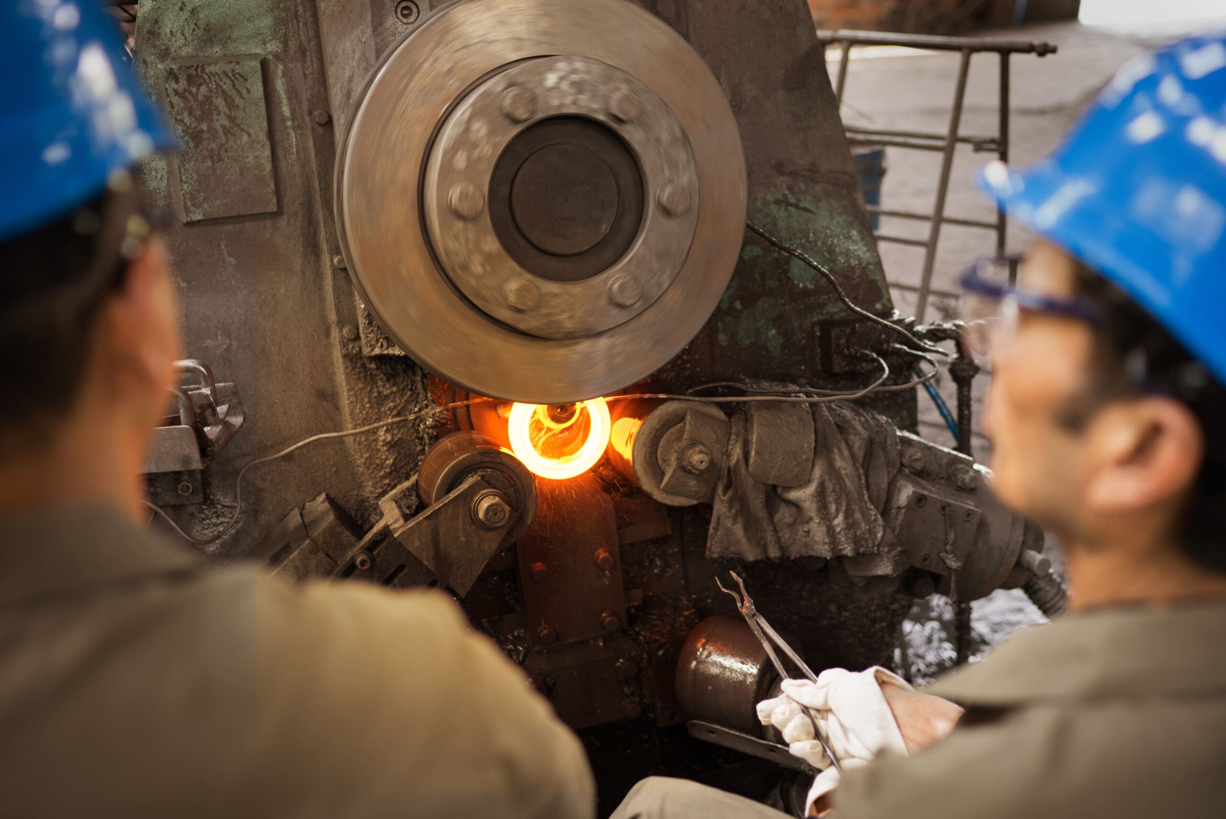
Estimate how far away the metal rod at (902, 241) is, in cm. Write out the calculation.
Edge pixels: (876, 237), (928, 244)
Physical size ≈ 25.1 cm
Size in pixels = √((928 - 876)² + (244 - 237)²) = 52 px
Focal length ≈ 930 px
Distance = focal length · physical size / size in pixels = 930 · 25.1 / 52 = 448.9 cm
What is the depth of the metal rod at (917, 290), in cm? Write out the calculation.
Edge pixels: (887, 284), (958, 295)
Physical size ≈ 37.1 cm
Size in pixels = √((958 - 887)² + (295 - 284)²) = 72 px
Distance = focal length · physical size / size in pixels = 930 · 37.1 / 72 = 479.2 cm
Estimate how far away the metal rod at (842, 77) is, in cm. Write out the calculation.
Edge pixels: (848, 41), (837, 100)
Physical size ≈ 28.0 cm
Size in pixels = √((848 - 837)² + (100 - 41)²) = 60 px
Distance = focal length · physical size / size in pixels = 930 · 28.0 / 60 = 434.0 cm
